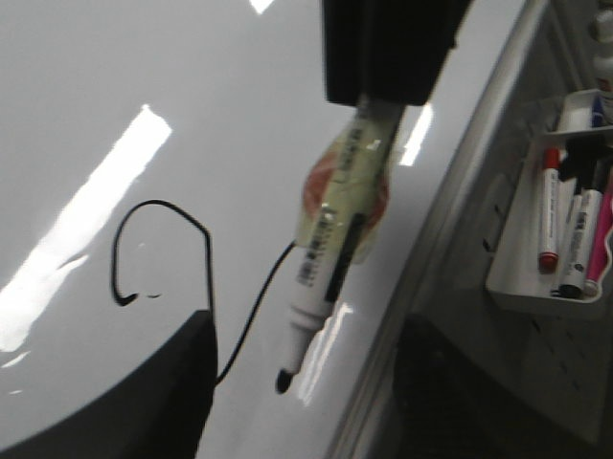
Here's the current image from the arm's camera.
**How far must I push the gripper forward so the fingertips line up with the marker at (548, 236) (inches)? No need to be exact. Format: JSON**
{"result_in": 11}

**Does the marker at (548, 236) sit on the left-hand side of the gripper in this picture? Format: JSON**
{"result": false}

